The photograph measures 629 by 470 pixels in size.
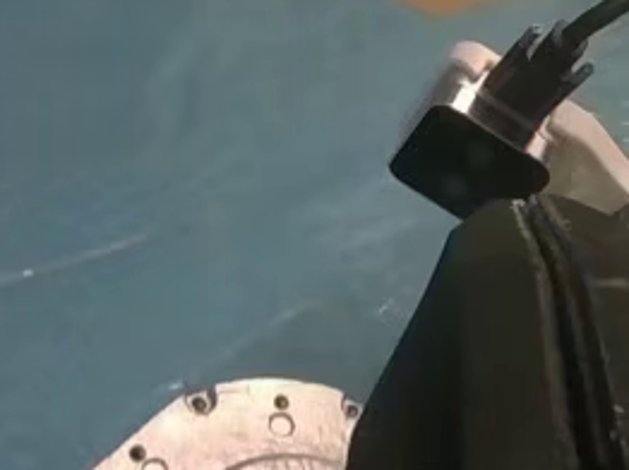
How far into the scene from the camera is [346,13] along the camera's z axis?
21.63 inches

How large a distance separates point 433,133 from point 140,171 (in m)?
0.15

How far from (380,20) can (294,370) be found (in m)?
0.31

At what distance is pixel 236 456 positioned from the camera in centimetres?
21.5

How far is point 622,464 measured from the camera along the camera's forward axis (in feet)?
0.20

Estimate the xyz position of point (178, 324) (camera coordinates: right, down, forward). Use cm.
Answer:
(-4.1, 2.8, 30.6)

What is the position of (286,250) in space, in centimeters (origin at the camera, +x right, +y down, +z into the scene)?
(-0.9, 0.5, 35.1)

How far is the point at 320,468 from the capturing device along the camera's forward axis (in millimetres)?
218

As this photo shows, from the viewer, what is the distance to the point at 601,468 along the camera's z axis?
0.06 m

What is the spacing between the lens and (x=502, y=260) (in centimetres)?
8.0

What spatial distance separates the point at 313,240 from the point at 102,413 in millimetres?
117

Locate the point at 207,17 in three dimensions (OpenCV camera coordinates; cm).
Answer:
(-5.5, -11.4, 49.4)

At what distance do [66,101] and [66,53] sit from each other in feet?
0.14

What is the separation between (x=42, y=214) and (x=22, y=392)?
0.08 m

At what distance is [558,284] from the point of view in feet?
0.25

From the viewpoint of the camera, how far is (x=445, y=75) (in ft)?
0.87

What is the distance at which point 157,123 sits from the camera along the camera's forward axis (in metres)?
0.40

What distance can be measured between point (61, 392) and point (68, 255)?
60 mm
